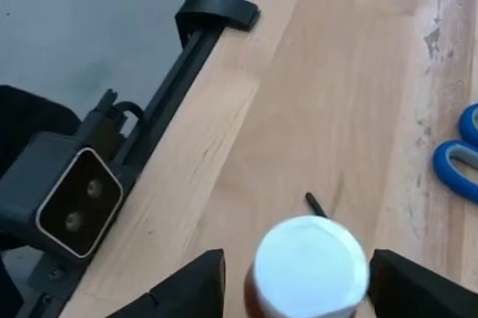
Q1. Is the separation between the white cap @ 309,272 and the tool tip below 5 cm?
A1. Yes.

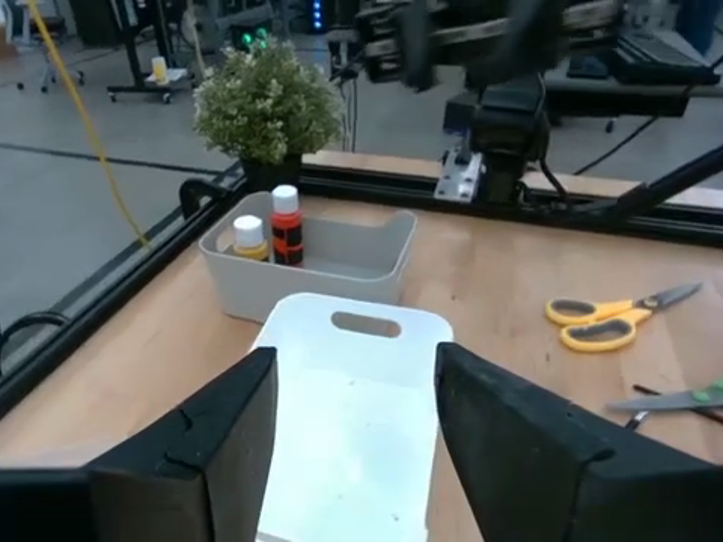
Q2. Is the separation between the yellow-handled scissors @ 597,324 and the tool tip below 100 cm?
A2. Yes.

